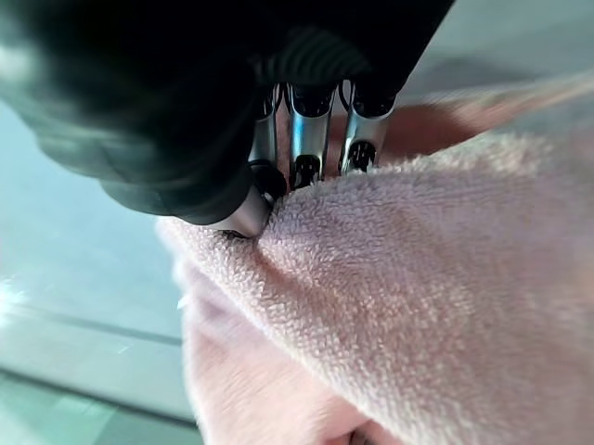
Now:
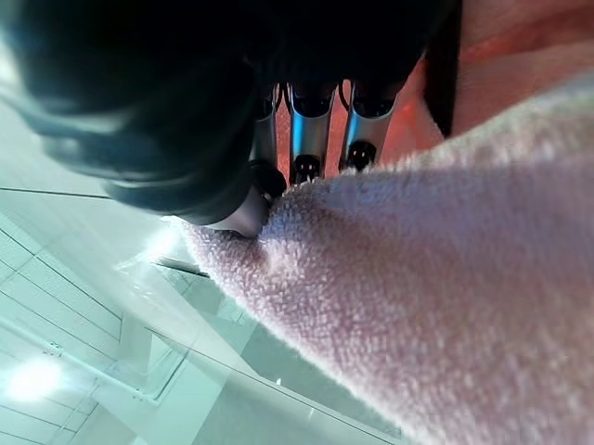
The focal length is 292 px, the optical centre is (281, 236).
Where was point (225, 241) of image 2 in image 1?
moved
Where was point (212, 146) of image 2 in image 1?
on the gripper
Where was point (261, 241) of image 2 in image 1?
moved
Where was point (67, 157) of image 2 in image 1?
on the gripper
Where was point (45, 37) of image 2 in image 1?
on the gripper
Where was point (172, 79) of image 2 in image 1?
on the gripper
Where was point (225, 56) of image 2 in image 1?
on the gripper
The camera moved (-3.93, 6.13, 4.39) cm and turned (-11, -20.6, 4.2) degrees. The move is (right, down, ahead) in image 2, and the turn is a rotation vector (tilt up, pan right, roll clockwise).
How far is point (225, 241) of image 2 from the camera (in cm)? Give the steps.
Match in image 1: it moved, so can't triangulate
Depth ≈ 9.6 cm
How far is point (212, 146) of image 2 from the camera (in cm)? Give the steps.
Match in image 1: it moves with the camera, so can't triangulate
Depth ≈ 6.0 cm
